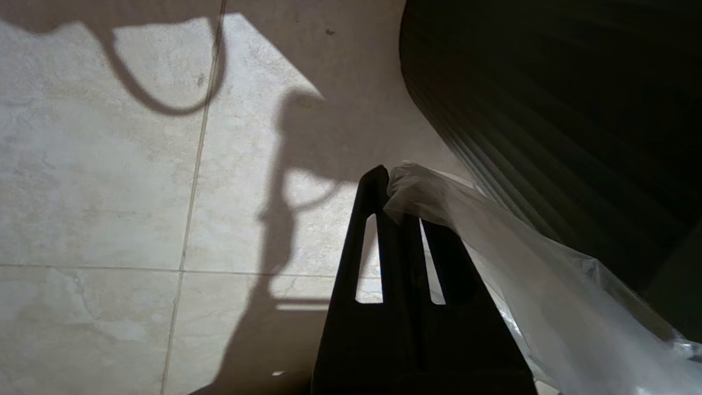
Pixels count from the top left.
Looking through the camera, the point at (x=3, y=199) is about 322 millimeters away.
The depth at the point at (x=93, y=179) is 334 millimeters.
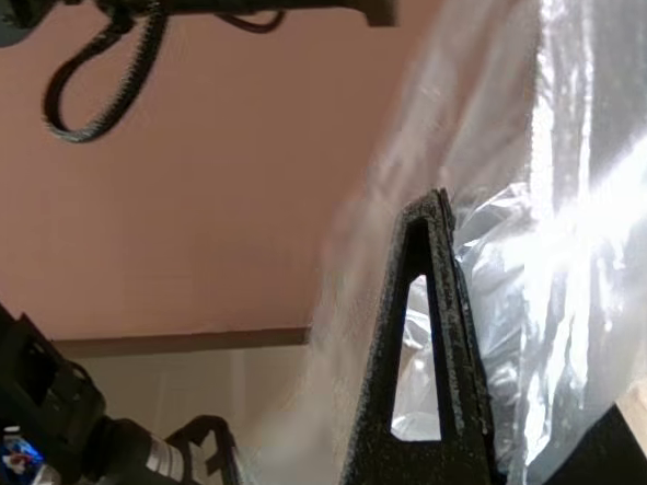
Looking through the camera, the point at (x=204, y=88) is about 702 millimeters away.
The depth at the point at (x=151, y=170) is 731 millimeters.
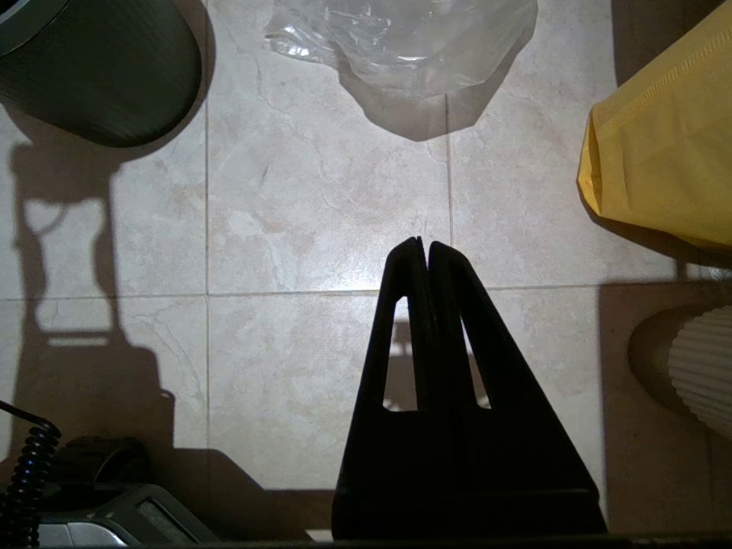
Looking through the camera, the point at (x=303, y=211) is about 617 millimeters away.
The depth at the point at (x=87, y=256) is 632 millimeters.
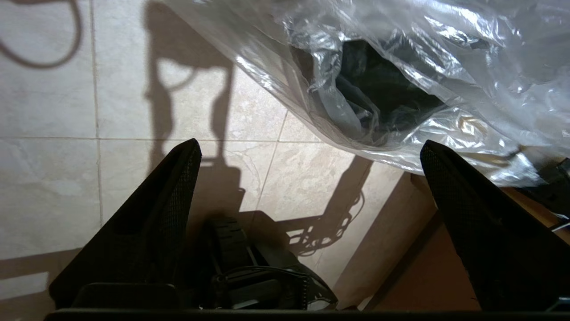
Looking through the camera, the point at (x=395, y=251) is about 1203 millimeters away.
The depth at the point at (x=380, y=194) is 899 millimeters.
